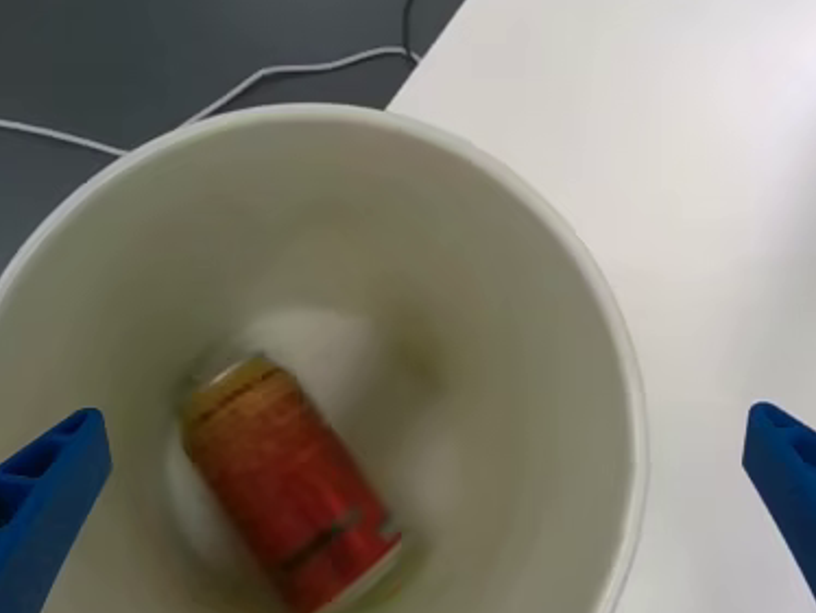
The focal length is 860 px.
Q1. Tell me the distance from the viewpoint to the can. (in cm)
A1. 35.3 cm

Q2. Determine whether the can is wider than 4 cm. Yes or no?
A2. yes

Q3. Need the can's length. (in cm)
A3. 10.7 cm

